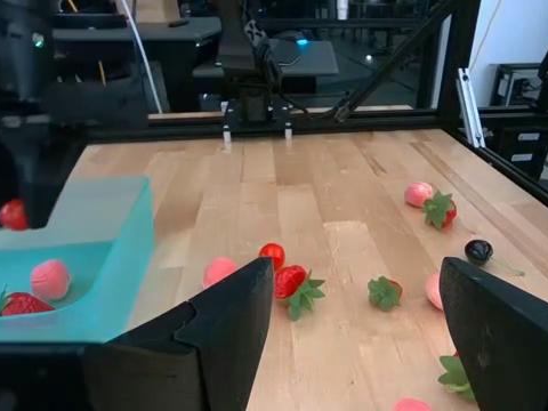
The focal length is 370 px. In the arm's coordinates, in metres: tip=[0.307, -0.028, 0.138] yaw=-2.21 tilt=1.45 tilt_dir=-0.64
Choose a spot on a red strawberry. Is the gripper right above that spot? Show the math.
Red strawberry: pixel (440, 206)
Spot straight below the gripper: below the picture
Error right in the picture ≈ 0.113 m
Error up in the picture ≈ 0.267 m
Picture right, in the arm's axes = (cos(yaw), sin(yaw)) = (cos(-2.21), sin(-2.21)) = (-0.597, -0.803)
Picture up, in the arm's axes = (-sin(yaw), cos(yaw)) = (0.803, -0.597)
Move = error right * picture right + error up * picture up = 0.113 * (-0.597, -0.803) + 0.267 * (0.803, -0.597) = (0.147, -0.250) m
New position = tip + move = (0.307, -0.028) + (0.147, -0.250) = (0.454, -0.278) m
Length of the move = sqrt(0.147^2 + (-0.250)^2) = 0.290 m
Lined up (within 0.02 m)? 0.290 >= 0.02, so no
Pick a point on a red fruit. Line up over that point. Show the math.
Red fruit: pixel (10, 216)
Spot straight below the gripper: below the picture
Error right in the picture ≈ -0.246 m
Error up in the picture ≈ 0.153 m
Picture right, in the arm's axes = (cos(yaw), sin(yaw)) = (cos(-2.21), sin(-2.21)) = (-0.597, -0.803)
Picture up, in the arm's axes = (-sin(yaw), cos(yaw)) = (0.803, -0.597)
Move = error right * picture right + error up * picture up = -0.246 * (-0.597, -0.803) + 0.153 * (0.803, -0.597) = (0.270, 0.106) m
New position = tip + move = (0.307, -0.028) + (0.270, 0.106) = (0.577, 0.078) m
Length of the move = sqrt(0.270^2 + 0.106^2) = 0.290 m
Lined up already (within 0.02 m)? 0.290 >= 0.02, so no
